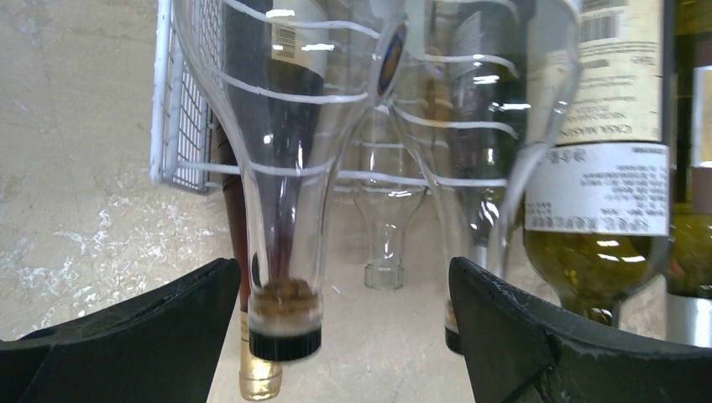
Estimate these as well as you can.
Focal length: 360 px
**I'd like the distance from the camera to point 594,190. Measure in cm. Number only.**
18.1

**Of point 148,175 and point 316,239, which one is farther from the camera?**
point 148,175

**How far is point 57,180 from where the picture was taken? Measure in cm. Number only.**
24.7

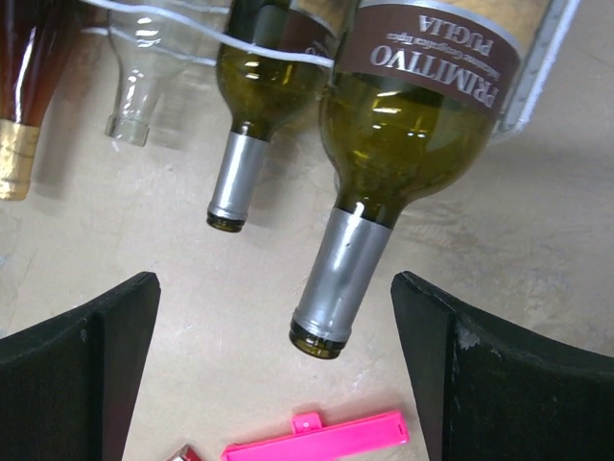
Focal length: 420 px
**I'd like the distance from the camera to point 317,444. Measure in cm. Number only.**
34.1

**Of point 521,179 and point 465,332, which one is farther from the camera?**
point 521,179

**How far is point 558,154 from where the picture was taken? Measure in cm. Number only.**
32.5

